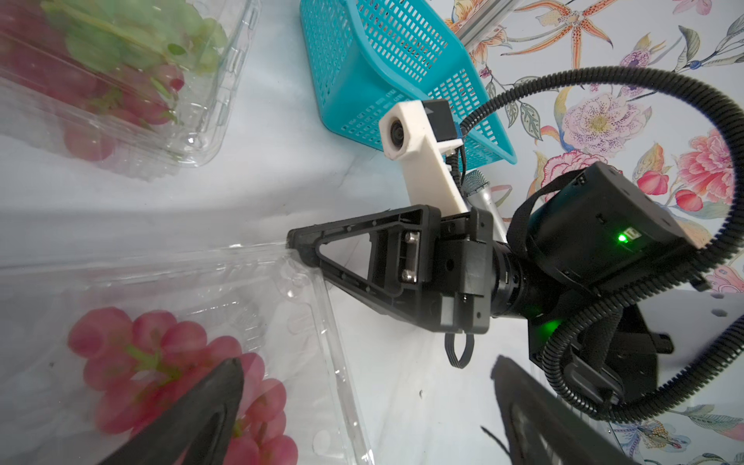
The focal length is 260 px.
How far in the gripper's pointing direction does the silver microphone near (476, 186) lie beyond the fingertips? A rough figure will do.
38cm
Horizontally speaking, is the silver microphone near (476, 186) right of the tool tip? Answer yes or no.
yes
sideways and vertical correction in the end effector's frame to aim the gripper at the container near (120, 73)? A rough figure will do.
left: 12cm and up: 9cm
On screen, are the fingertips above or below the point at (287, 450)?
above
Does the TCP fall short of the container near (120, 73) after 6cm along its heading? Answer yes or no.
yes
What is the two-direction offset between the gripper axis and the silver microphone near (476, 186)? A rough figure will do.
right: 19cm and down: 6cm
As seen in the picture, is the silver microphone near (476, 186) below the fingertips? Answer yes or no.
no
